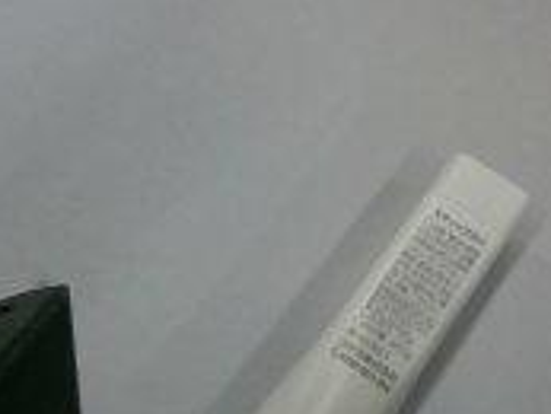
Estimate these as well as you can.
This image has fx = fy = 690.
Input: Depth to the spot at pixel x=68, y=371, please. Tell me briefly.
Output: Relative to the camera, the spot at pixel x=68, y=371 sits at a depth of 93 mm.
Input: Assess if the white tube at pixel x=371, y=355 is at a larger distance from the camera than the spot at pixel x=170, y=371.
Output: No
Input: Estimate how far from the lens the spot at pixel x=418, y=313 is. Tell me briefly.
Output: From the lens, the spot at pixel x=418, y=313 is about 133 mm away.
Input: Distance of the spot at pixel x=498, y=128 from the lens? Tell me briefly.
Output: Seen from the camera, the spot at pixel x=498, y=128 lies at a depth of 171 mm.
